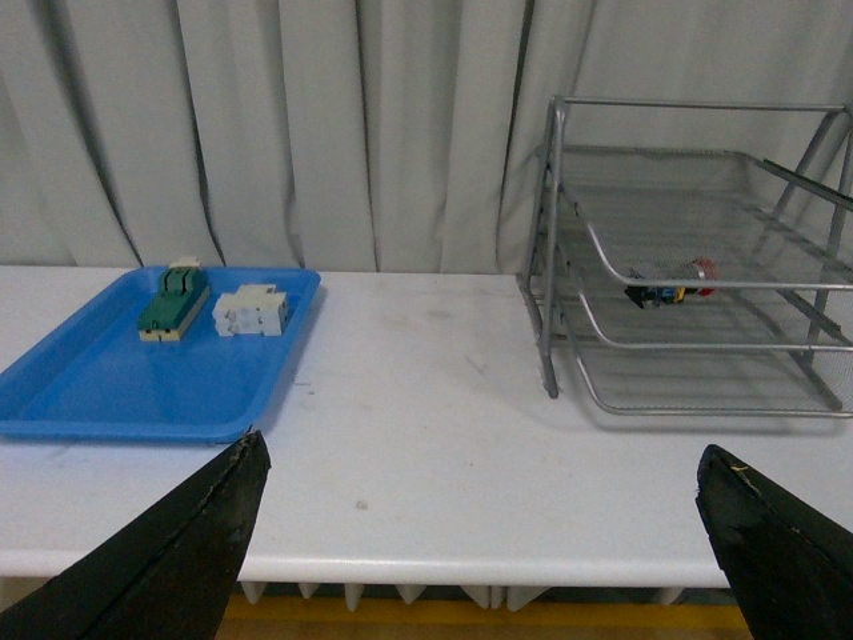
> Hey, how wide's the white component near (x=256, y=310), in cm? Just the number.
8.1
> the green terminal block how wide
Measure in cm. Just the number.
5.3
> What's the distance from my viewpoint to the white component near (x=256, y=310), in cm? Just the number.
58.9
